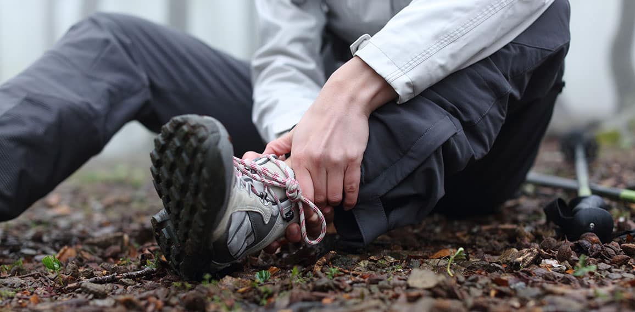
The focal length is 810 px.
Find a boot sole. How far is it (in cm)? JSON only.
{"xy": [190, 190], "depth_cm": 87.6}
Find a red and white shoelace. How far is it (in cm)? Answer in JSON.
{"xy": [287, 186], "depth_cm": 97.0}
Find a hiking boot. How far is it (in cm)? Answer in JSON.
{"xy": [218, 198], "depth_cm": 86.4}
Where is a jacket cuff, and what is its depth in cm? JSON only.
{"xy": [383, 67], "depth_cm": 98.2}
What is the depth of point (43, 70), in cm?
123.2
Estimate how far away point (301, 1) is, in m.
1.286
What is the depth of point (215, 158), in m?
0.850
